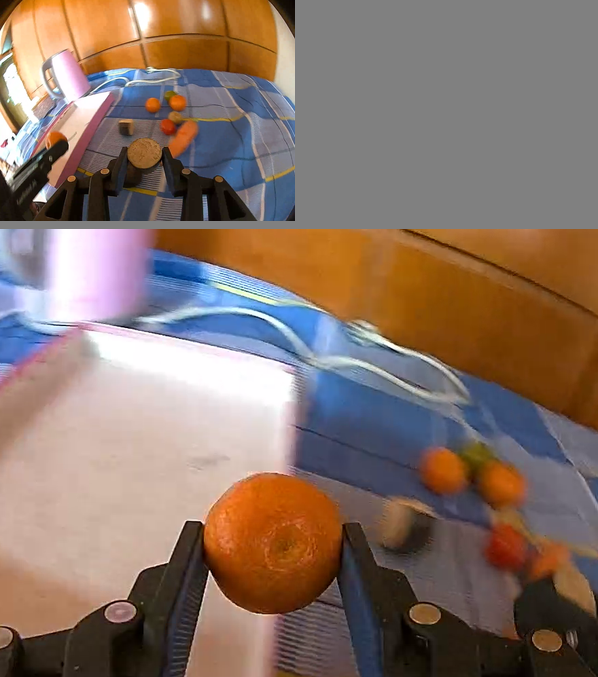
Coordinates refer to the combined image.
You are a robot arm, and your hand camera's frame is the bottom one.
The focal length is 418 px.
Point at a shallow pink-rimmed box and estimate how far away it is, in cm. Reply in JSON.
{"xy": [57, 439], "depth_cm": 24.1}
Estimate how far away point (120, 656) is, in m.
0.066
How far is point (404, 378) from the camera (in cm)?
45.3
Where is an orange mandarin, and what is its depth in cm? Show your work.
Position in the image: (273, 542)
Opposite edges: (203, 543), (341, 543)
Span in pixels = 341 - 203 = 138 px
Real span ~ 3.6 cm
Depth = focal length * real span / span in pixels = 418 * 3.6 / 138 = 10.9 cm
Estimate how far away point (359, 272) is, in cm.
52.3
